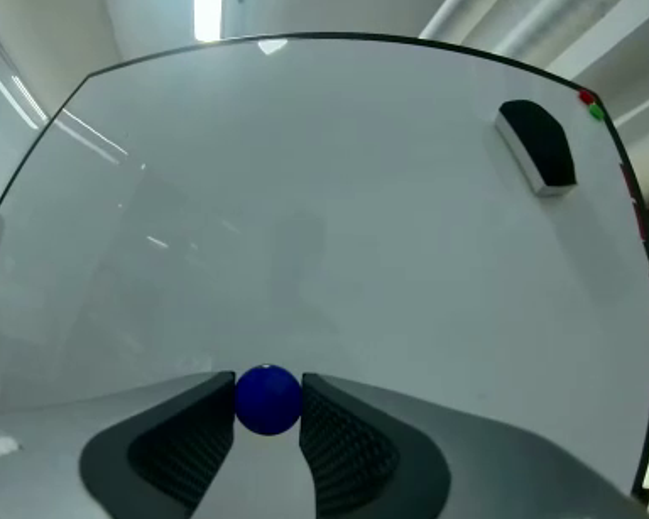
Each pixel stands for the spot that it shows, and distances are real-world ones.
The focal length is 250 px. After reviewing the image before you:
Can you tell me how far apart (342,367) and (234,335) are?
9.5 centimetres

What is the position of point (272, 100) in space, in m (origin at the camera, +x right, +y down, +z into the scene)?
(-0.062, -0.215, 0.304)

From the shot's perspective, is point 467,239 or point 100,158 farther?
point 100,158

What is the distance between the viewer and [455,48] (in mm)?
333

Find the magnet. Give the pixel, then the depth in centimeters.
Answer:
(267,401), 9.5 centimeters

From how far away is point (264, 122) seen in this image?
0.951 feet

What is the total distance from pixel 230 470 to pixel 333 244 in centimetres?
21.7

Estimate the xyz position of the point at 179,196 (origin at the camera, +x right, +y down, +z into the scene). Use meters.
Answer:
(-0.166, -0.074, 0.260)

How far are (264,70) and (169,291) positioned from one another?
353 millimetres

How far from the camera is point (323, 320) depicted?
0.21 metres

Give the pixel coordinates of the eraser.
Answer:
[538, 144]

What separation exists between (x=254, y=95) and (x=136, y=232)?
24.7 cm

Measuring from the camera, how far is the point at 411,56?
0.32m

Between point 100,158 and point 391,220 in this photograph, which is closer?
point 391,220

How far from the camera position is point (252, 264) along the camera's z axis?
0.23 metres

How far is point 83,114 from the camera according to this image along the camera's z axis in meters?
0.36

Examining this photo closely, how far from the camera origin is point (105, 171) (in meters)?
0.29

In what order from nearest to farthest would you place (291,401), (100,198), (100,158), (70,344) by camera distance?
(291,401)
(70,344)
(100,198)
(100,158)

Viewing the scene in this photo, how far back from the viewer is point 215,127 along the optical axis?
29.4 centimetres
